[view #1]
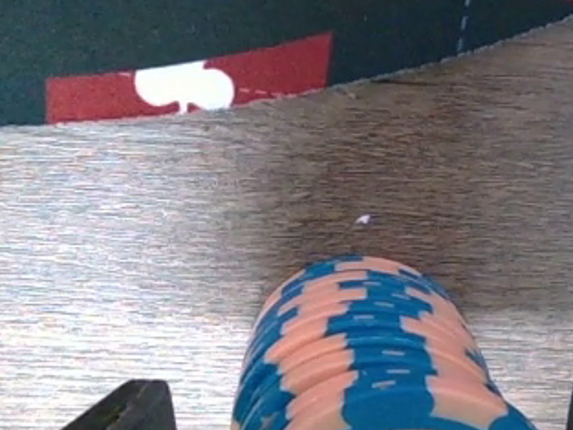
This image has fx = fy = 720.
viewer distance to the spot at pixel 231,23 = 0.110 m
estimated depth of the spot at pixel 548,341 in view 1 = 0.126 m
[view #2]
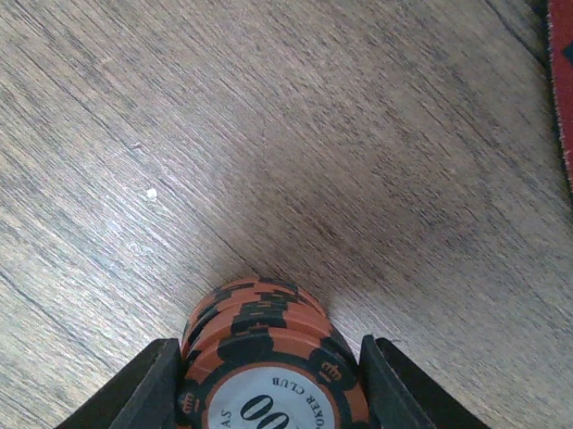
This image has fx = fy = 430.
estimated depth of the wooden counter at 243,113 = 0.106 m
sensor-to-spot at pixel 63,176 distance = 0.109 m
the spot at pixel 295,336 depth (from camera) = 0.083 m
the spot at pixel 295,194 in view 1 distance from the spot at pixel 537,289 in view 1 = 0.046 m
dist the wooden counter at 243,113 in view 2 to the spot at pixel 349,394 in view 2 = 0.068 m
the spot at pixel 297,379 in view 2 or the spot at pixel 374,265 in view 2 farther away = the spot at pixel 374,265 in view 2
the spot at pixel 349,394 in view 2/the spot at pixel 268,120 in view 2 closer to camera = the spot at pixel 349,394 in view 2
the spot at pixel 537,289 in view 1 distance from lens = 0.123 m
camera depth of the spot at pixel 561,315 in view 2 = 0.118 m
